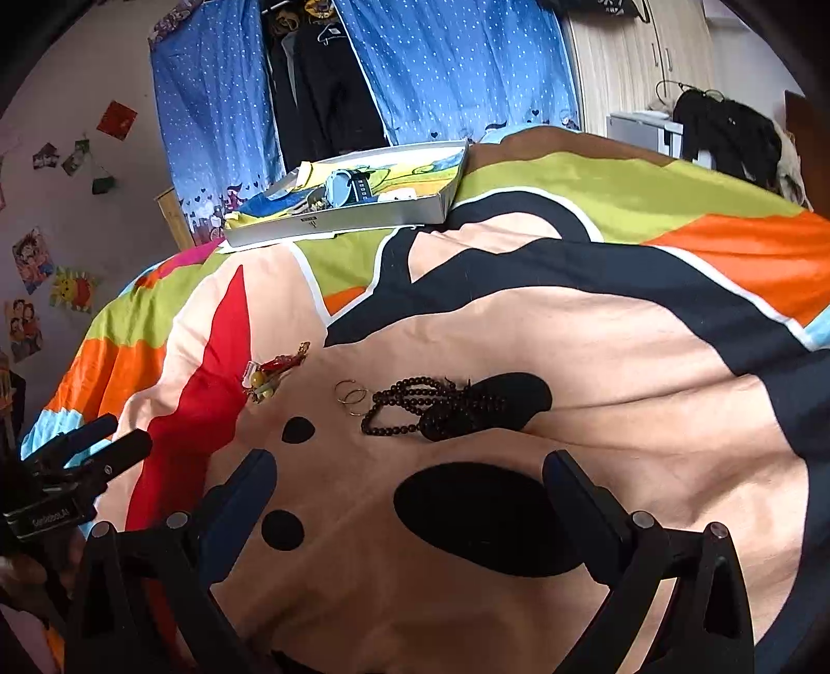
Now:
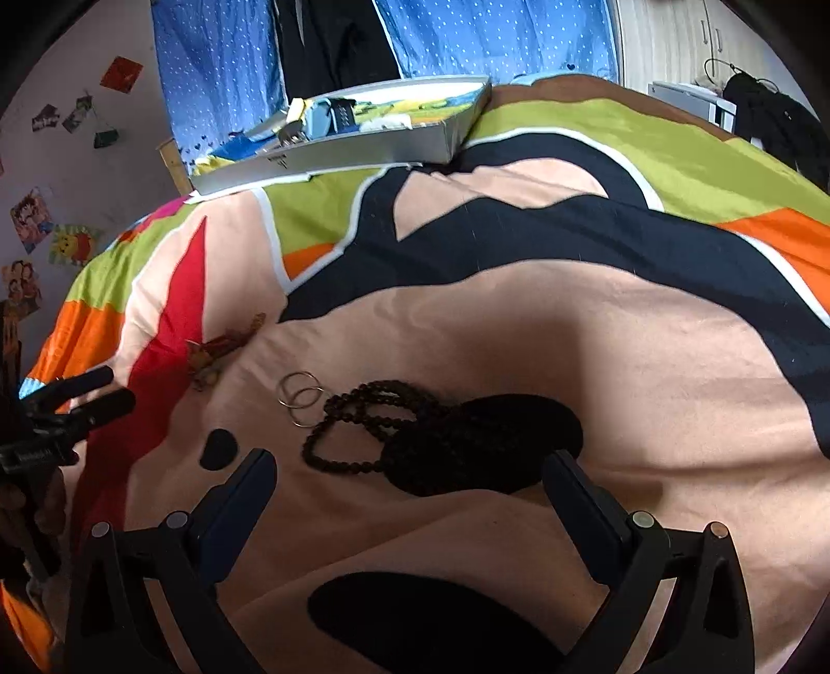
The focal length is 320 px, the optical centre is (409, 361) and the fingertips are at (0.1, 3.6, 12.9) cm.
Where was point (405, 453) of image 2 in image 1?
[435, 419]
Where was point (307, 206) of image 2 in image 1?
[338, 258]
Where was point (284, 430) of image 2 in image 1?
[344, 418]
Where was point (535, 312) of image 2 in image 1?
[512, 323]
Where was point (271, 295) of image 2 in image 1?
[314, 327]
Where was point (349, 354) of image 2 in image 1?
[384, 364]
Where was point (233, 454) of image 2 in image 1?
[310, 433]
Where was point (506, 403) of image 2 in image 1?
[500, 380]
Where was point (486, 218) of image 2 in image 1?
[473, 262]
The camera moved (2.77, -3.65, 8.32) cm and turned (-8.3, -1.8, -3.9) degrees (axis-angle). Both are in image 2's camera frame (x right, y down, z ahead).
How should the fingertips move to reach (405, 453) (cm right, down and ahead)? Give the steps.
Match in image 1: (435, 419)
Lens distortion: small
Corrected for the turn = (435, 419) rotated by (8.3, 1.8, 3.9) degrees = (442, 374)
Parallax in y = 374 - 453 = -79 px
Pixels from centre = 374 - 361 = 13 px
Depth = (focal length * move down - pixels from centre * move ahead) / parallax = (320 * (-3.65) - 13 * 8.32) / (-79) = (-1168 - 108.16) / (-79) = -1276.16 / (-79) = 16.2 cm
Right of the camera = (x - centre x) * depth / focal length = (405 - 409) * 16.2 / 320 = -0.2 cm
Down from the camera = (y - centre y) * depth / focal length = (453 - 361) * 16.2 / 320 = 4.7 cm
Offset = (right, down, depth) - fingertips = (-0.2, 4.7, 16.2) - (0.1, 3.6, 12.9) = (-0.3, 1.1, 3.3) cm
Is that point where the fingertips would close? no
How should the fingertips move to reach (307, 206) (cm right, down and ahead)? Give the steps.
Match in image 1: (338, 258)
Lens distortion: too large to triangulate
Estimated depth ≈ 24.9 cm
Right of the camera ≈ -9.0 cm
Down from the camera ≈ -13.7 cm
Offset = (right, down, depth) - fingertips = (-9.0, -13.7, 24.9) - (0.1, 3.6, 12.9) = (-9.1, -17.3, 12.0) cm
Is that point where the fingertips would close? no
